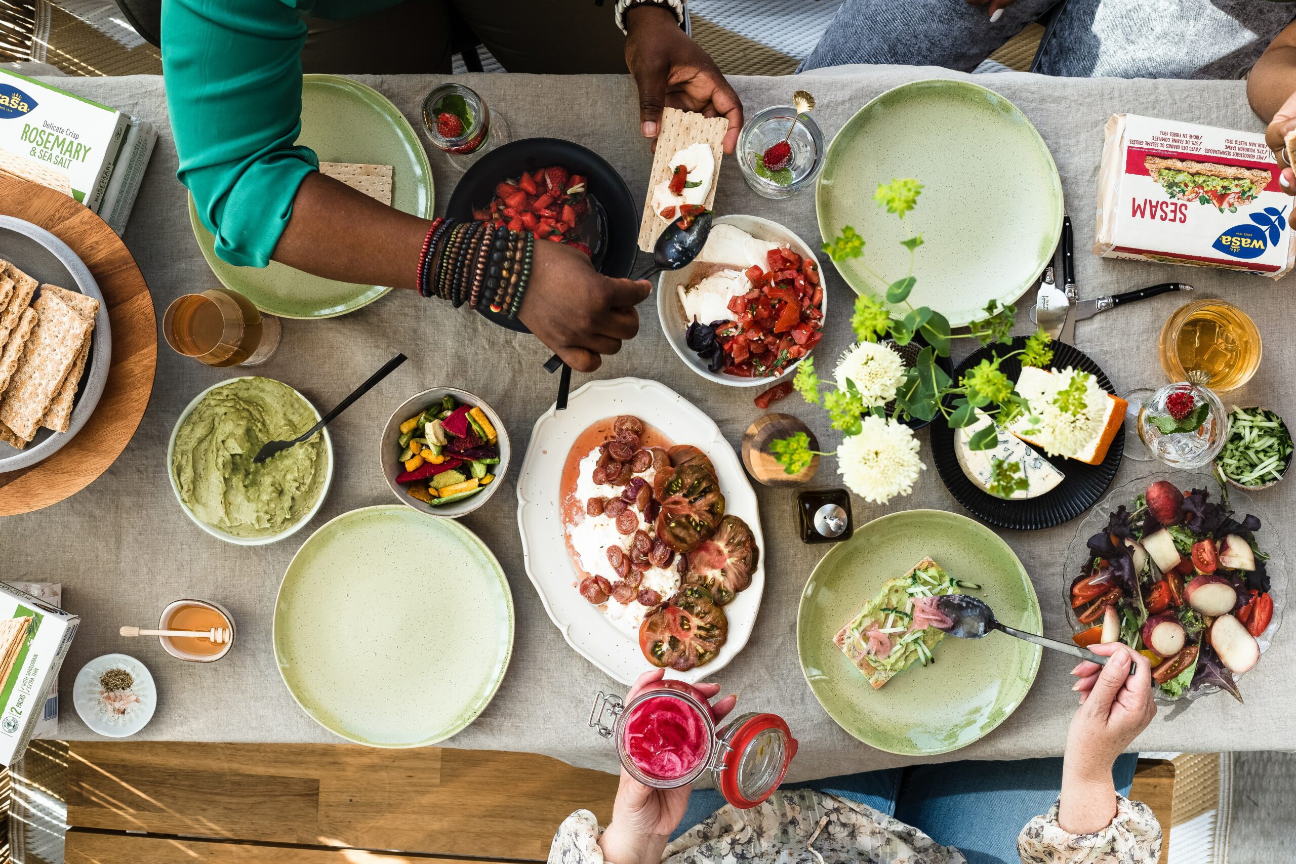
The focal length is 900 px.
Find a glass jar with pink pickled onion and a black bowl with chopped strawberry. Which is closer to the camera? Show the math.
Glass jar with pink pickled onion: at (696, 742), depth ~ 82.0 cm
Black bowl with chopped strawberry: at (550, 201), depth ~ 94.1 cm
Depths: 82.0 < 94.1
Closer: glass jar with pink pickled onion
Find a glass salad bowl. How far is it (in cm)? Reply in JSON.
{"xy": [1216, 495], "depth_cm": 92.6}
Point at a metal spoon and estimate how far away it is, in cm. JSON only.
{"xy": [985, 621], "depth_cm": 91.5}
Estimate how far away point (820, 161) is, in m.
0.961
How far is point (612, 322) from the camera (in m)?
0.845
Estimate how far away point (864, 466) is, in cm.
72.5
